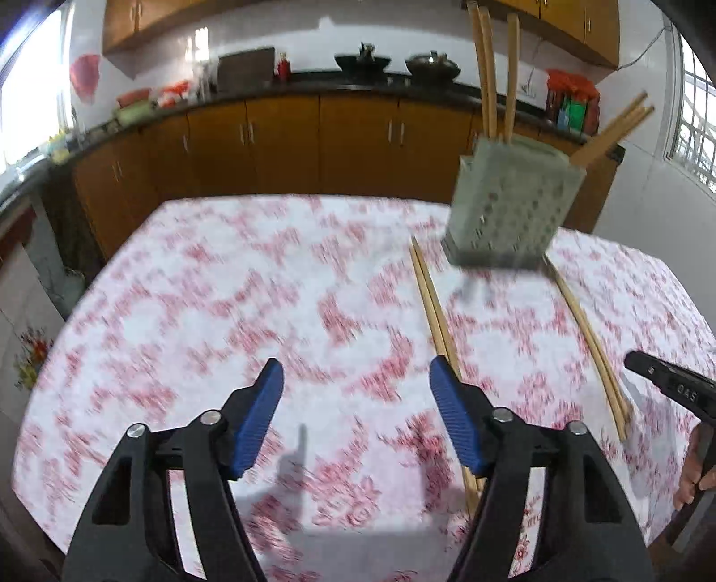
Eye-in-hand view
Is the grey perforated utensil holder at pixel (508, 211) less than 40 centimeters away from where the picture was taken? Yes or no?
Yes.
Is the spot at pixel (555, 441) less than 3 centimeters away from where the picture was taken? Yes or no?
No.
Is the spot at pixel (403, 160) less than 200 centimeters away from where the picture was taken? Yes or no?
Yes.
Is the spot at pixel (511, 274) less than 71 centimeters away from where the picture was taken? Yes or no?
Yes.
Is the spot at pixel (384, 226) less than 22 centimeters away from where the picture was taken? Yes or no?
No.
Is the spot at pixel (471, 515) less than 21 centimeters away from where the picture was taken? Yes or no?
Yes.
